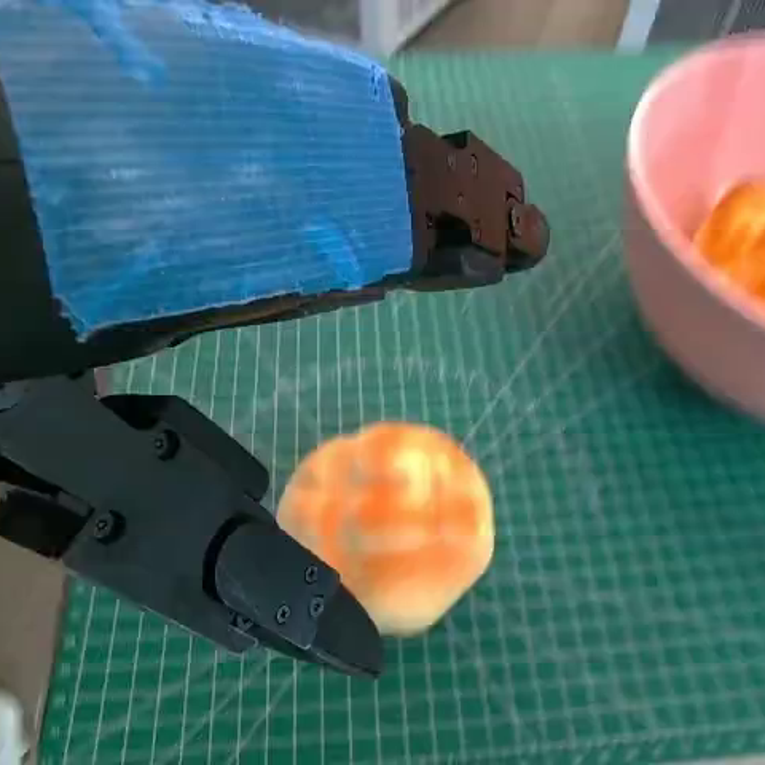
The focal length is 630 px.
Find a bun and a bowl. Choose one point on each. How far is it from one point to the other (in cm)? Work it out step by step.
Bun: at (391, 523), depth ≈ 20.8 cm
Bowl: at (753, 351), depth ≈ 20.8 cm
Gap across the image ≈ 13.4 cm
Depth gap = 20.8 - 20.8 = 0.0 cm
Distance = sqrt(gap across the image^2 + depth gap^2) = sqrt(13.4^2 + 0.0^2) = 13.4 cm
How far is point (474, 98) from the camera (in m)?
0.409
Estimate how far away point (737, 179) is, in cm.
32.9
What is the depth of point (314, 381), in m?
0.292
